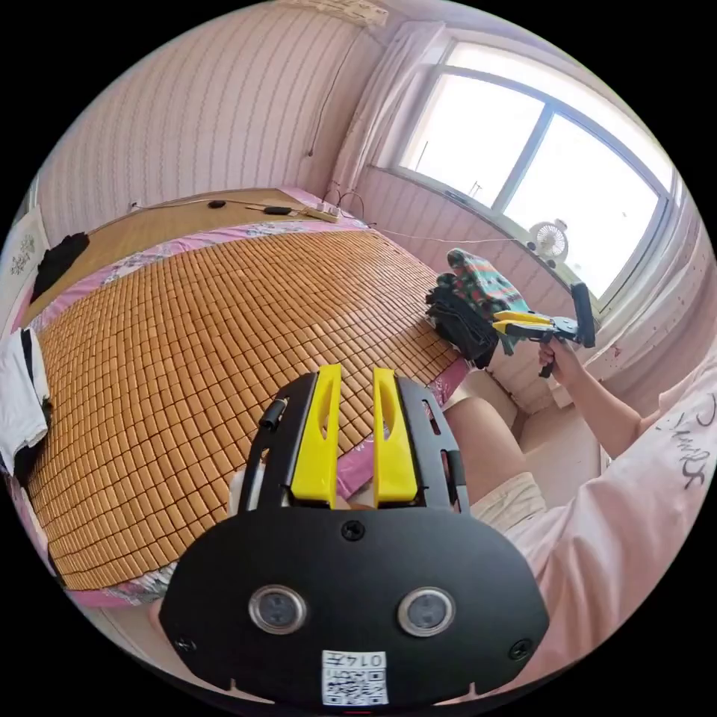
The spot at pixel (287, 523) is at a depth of 4.6 cm.
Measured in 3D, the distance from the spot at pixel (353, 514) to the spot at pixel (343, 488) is 27.7 cm.
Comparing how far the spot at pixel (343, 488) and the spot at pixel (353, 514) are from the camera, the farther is the spot at pixel (343, 488).
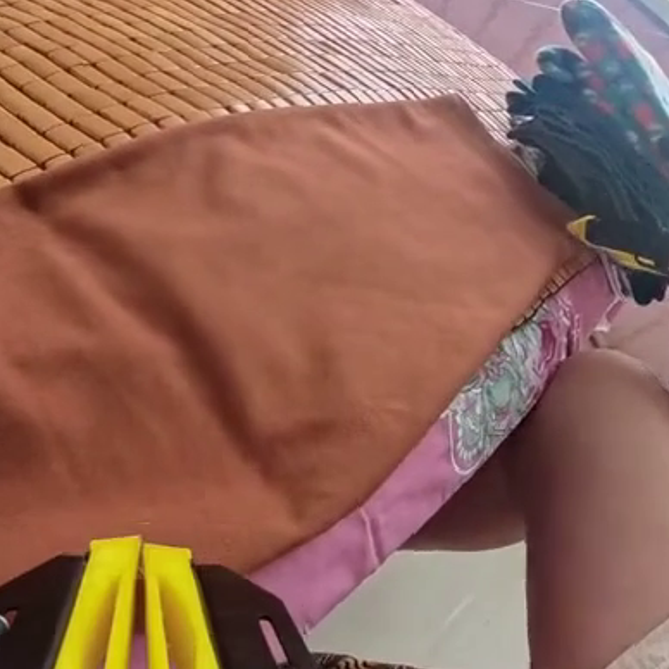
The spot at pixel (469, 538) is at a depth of 49.3 cm.
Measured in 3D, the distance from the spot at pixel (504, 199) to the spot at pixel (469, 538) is 33.9 cm.
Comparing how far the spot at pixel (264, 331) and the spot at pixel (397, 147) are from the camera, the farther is the spot at pixel (397, 147).
